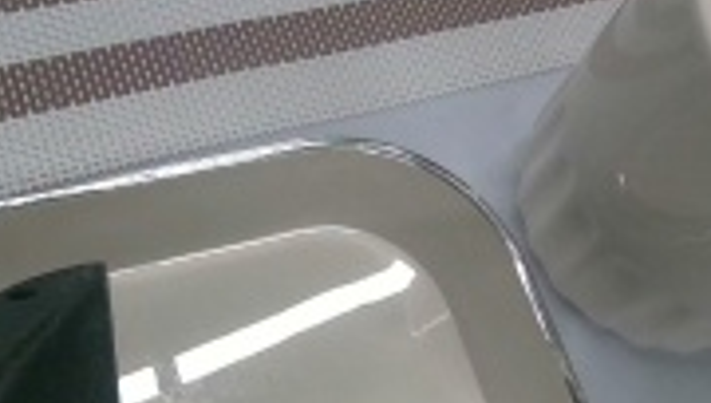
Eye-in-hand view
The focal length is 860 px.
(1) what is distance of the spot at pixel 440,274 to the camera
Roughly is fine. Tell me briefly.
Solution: About 0.16 metres from the camera.
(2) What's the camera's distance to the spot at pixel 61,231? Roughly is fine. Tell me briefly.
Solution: Somewhere near 0.13 metres.
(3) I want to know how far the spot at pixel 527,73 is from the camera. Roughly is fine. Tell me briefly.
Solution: Around 0.19 metres.
